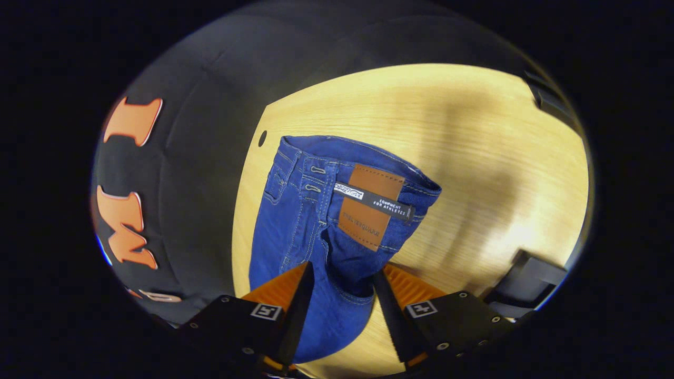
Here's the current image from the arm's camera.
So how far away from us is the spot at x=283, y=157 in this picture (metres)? 0.292 m.
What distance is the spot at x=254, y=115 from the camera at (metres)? 0.460 m.
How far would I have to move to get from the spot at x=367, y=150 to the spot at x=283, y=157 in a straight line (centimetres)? 18.3 cm.
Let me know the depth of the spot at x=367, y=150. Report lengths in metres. 0.168 m.
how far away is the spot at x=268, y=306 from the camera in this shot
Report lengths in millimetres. 61 mm.
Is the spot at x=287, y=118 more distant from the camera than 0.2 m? Yes.
